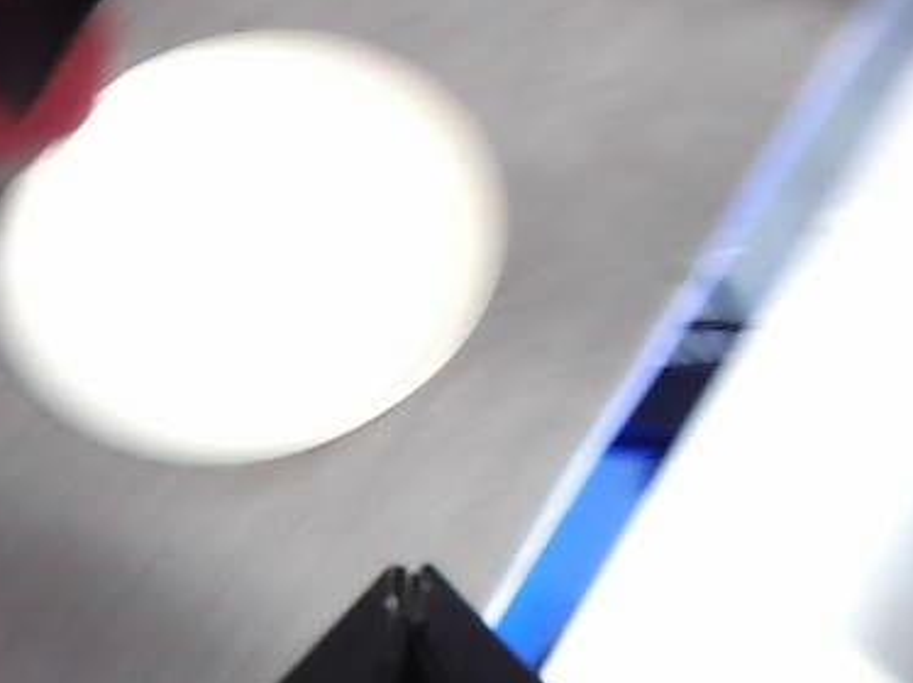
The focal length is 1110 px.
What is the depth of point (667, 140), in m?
0.52
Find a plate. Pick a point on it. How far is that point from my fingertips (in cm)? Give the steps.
Where the fingertips would meet: pixel (408, 603), depth ≈ 13.3 cm
Plate: pixel (250, 247), depth ≈ 47.8 cm
Ahead = object depth − fingertip depth = 47.8 − 13.3 = 34.5 cm
Right of the fingertips ≈ -6.9 cm
Down from the fingertips ≈ -8.4 cm
Straight-line distance = √(ahead² + right² + down²) = √(34.5² + (-6.9)² + (-8.4)²) = 36.2 cm
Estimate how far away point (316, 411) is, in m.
0.44
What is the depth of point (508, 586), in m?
0.42
